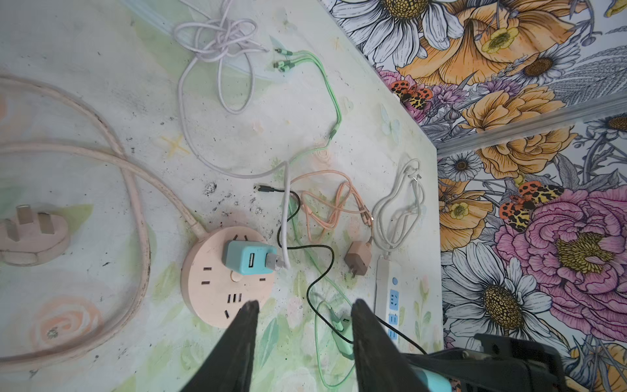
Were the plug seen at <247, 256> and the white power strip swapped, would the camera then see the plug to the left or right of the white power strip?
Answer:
Right.
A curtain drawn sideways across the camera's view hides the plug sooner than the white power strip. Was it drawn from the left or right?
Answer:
Left.
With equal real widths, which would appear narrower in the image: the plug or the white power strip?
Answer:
The white power strip.
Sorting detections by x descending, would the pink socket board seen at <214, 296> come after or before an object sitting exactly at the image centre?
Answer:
After.
